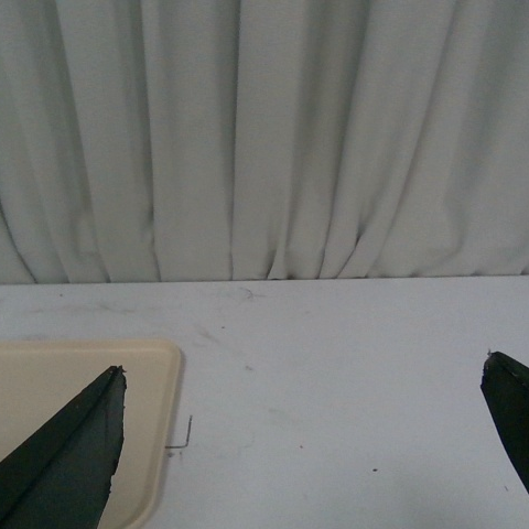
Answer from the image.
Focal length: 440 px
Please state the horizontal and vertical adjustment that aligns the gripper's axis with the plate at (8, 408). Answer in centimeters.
Left 24.6 cm and down 26.1 cm.

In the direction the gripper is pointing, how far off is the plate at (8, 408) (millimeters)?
Approximately 224 mm.

